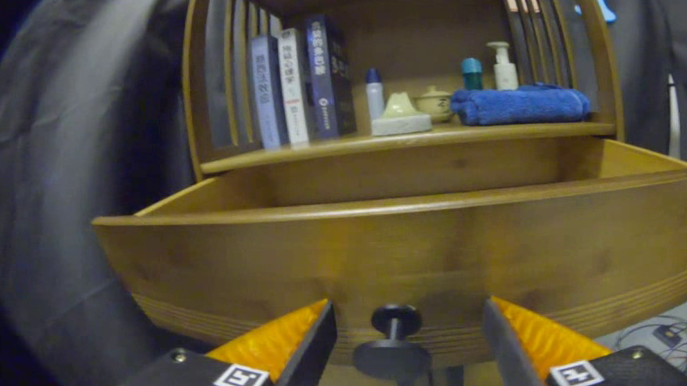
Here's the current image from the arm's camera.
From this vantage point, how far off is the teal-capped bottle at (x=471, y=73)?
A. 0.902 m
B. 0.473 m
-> B
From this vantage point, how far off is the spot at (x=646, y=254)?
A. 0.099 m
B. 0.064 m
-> A
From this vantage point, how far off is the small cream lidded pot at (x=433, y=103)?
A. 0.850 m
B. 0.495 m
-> B
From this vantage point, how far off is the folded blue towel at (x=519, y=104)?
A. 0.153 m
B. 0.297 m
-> B
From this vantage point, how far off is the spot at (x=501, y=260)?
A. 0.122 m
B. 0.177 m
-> A
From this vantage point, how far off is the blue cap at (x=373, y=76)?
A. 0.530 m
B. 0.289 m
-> A
